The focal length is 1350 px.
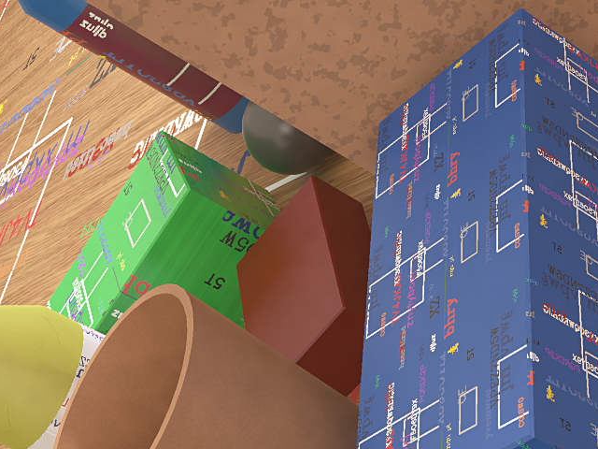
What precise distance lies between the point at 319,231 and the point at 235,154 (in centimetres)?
19.2

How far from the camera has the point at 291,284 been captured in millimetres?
517

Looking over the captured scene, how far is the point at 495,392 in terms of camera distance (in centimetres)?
30.4

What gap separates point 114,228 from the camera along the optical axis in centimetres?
60.7

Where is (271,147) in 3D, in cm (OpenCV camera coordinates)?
(-1.2, -3.4, 58.6)

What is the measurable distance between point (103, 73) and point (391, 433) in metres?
0.702

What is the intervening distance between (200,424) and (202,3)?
0.124 metres

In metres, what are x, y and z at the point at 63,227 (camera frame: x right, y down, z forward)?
(-0.157, 0.002, 0.896)

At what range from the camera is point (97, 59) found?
1.025 meters

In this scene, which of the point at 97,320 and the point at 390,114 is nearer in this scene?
the point at 390,114

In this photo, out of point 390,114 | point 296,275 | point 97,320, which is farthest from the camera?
point 97,320

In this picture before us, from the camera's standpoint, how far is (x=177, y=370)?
0.421 metres

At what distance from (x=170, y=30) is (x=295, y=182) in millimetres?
232

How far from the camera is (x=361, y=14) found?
1.325 feet

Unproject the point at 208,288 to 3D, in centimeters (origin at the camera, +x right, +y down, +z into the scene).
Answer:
(-3.8, 2.7, 57.3)

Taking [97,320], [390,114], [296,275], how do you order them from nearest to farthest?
[390,114]
[296,275]
[97,320]

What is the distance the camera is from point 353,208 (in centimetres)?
54.9

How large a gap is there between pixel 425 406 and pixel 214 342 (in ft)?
0.230

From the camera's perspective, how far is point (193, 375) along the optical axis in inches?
14.03

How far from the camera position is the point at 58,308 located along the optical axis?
0.621 meters

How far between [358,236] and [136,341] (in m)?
0.140
